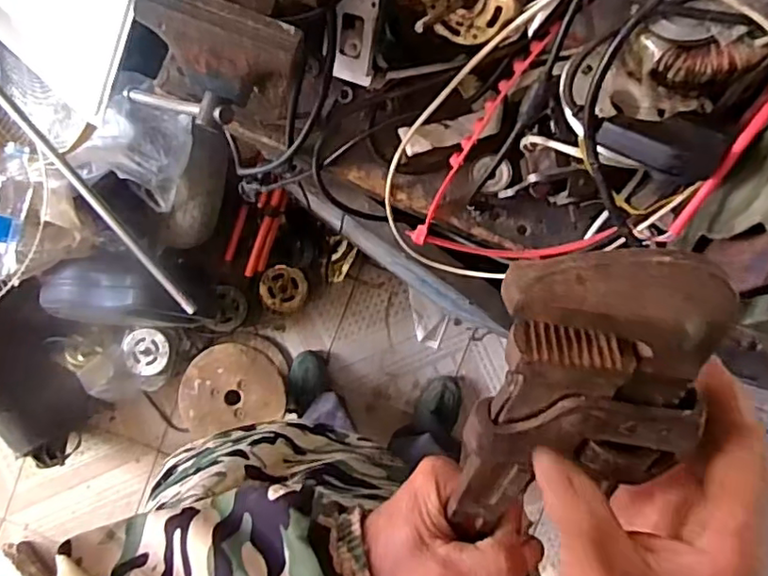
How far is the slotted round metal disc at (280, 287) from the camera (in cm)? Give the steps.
Endpoints: (284, 264), (284, 316)
True size ≈ 11.7 cm
Size in the image = 316 − 264 = 52 px
Focal length ≈ 590 px
Distance from the camera = focal length × true size / size in the image = 590 × 11.7 / 52 = 132.8 cm
